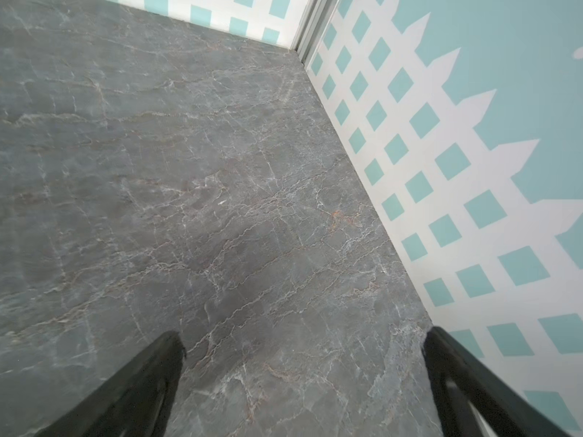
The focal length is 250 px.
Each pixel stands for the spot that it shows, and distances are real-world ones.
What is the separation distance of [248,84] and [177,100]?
0.349 feet

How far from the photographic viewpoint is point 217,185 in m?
0.244

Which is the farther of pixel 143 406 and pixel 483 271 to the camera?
pixel 483 271

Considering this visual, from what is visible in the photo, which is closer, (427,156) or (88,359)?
(88,359)

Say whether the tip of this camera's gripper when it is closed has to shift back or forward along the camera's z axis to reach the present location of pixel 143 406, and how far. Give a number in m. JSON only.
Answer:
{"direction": "back", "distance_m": 0.019}

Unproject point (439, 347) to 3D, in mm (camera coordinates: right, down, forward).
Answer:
(50, 40, 82)

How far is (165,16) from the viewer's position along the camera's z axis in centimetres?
33.6

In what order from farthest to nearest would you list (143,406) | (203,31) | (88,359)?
(203,31), (88,359), (143,406)

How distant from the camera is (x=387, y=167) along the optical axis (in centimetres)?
35.6

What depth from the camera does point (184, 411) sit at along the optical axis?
15.9 centimetres

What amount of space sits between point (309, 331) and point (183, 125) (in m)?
0.229

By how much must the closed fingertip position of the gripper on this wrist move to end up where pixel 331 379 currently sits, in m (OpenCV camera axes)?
(0.029, 0.074, 0.106)

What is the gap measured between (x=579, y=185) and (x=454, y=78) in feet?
0.502

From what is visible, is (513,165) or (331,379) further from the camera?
(513,165)

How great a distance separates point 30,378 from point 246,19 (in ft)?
1.520

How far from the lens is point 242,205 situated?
0.804 feet

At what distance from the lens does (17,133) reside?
0.638ft

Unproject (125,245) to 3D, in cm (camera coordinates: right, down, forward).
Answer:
(-12.4, 1.8, 18.9)

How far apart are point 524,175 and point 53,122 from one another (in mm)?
425

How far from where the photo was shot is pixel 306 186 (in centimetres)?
29.3

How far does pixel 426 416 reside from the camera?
21.9 centimetres

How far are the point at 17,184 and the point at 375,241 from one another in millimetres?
321

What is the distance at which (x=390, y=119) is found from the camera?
1.127 ft

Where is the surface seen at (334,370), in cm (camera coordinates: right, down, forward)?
(3.6, 11.8, 20.6)

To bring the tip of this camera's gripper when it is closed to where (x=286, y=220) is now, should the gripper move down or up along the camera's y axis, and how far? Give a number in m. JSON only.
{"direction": "up", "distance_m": 0.047}

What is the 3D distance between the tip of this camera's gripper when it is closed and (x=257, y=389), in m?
0.109

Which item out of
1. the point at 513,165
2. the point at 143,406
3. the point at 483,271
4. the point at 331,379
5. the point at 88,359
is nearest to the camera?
the point at 143,406
